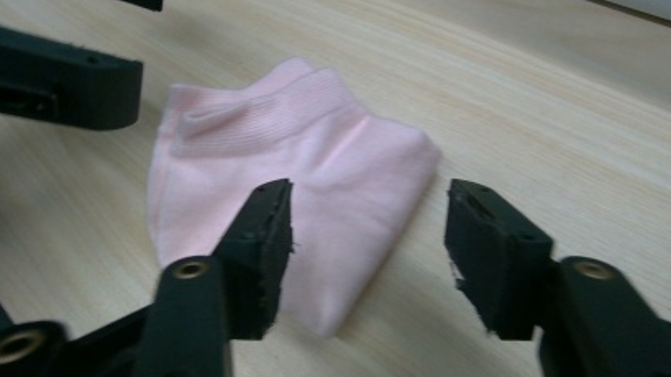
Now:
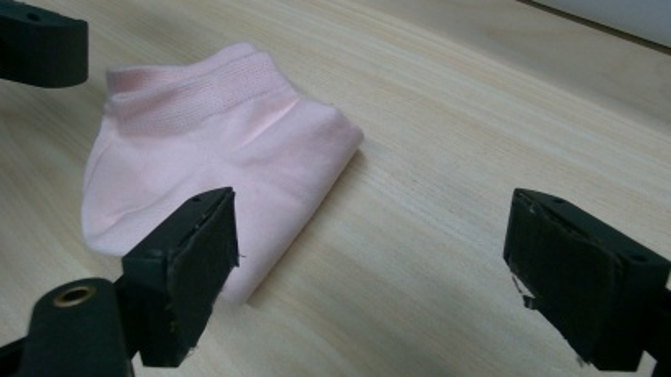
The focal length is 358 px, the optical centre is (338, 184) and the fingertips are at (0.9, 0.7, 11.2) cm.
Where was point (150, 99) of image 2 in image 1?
[221, 118]
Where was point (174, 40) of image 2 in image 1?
[223, 51]
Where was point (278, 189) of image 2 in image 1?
[365, 217]
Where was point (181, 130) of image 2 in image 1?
[256, 153]
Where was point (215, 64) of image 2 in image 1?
[284, 81]
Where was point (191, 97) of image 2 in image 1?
[263, 117]
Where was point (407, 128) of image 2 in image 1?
[476, 149]
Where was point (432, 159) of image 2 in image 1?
[505, 184]
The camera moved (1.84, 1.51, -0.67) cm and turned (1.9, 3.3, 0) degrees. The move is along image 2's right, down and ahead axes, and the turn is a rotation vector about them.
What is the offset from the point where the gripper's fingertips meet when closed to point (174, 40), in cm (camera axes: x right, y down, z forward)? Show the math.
Match in image 1: (223, 51)
Lens distortion: small
With the camera's turn undone = (223, 51) rotated by (-1.9, -3.3, 0) degrees = (201, 62)
Disparity in x = 201 - 174 = 27 px
Pixels from centre = 201 - 338 = -137 px
Depth = (focal length * move right - pixels from centre * move ahead) / disparity = (358 * 1.84 - (-137) * (-0.67)) / 27 = (658.72 - 91.79) / 27 = 566.93 / 27 = 21.0 cm
Right of the camera ~ -9.7 cm
Down from the camera ~ -8.6 cm
From the fingertips = (right, down, depth) - fingertips = (-9.7, -8.6, 21.0) - (0.9, 0.7, 11.2) = (-10.6, -9.3, 9.8) cm
Between the fingers? no
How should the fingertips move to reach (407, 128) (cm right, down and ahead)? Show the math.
Match in image 1: (476, 149)
Lens distortion: small
With the camera's turn undone = (476, 149) rotated by (-1.9, -3.3, 0) degrees = (452, 162)
Disparity in x = 452 - 407 = 45 px
Pixels from centre = 452 - 338 = 114 px
Depth = (focal length * move right - pixels from centre * move ahead) / disparity = (358 * 1.84 - 114 * (-0.67)) / 45 = (658.72 - (-76.38)) / 45 = 735.1 / 45 = 16.3 cm
Right of the camera = (x - centre x) * depth / focal length = (407 - 338) * 16.3 / 358 = 3.1 cm
Down from the camera = (y - centre y) * depth / focal length = (128 - 184) * 16.3 / 358 = -2.5 cm
From the fingertips = (right, down, depth) - fingertips = (3.1, -2.5, 16.3) - (0.9, 0.7, 11.2) = (2.2, -3.2, 5.1) cm
Between the fingers? no
